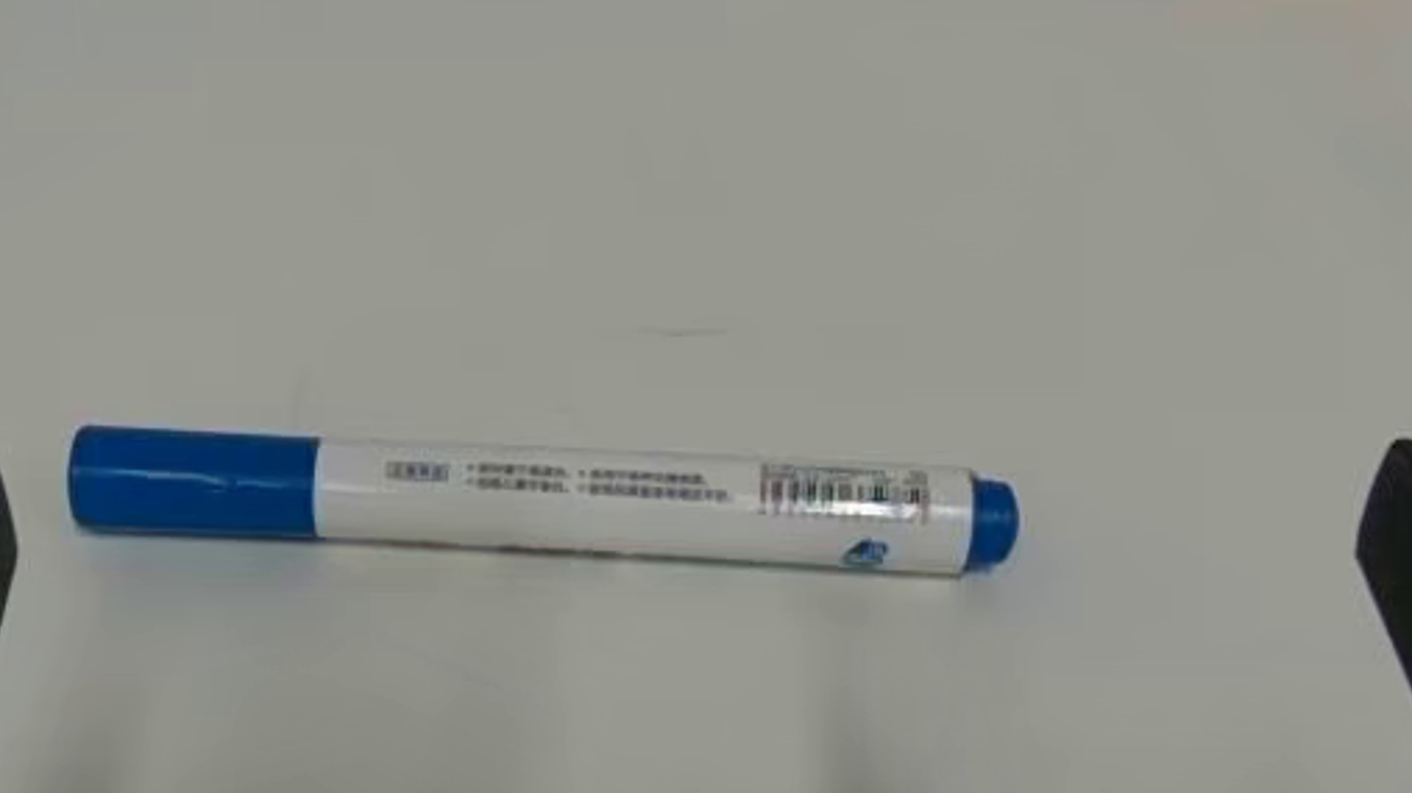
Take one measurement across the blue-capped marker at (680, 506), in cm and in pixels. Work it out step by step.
True size ≈ 14.4 cm
Opposite edges: (69, 474), (1018, 524)
Size in the image = √((1018 - 69)² + (524 - 474)²) = 950 px
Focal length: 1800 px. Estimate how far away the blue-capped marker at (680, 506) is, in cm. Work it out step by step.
Distance from the camera = focal length × true size / size in the image = 1800 × 14.4 / 950 = 27.3 cm
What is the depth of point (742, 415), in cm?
30.7
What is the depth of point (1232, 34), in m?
0.429
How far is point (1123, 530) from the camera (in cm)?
28.8
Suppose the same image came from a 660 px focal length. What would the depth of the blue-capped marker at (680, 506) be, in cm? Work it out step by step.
Distance from the camera = focal length × true size / size in the image = 660 × 14.4 / 950 = 10.0 cm
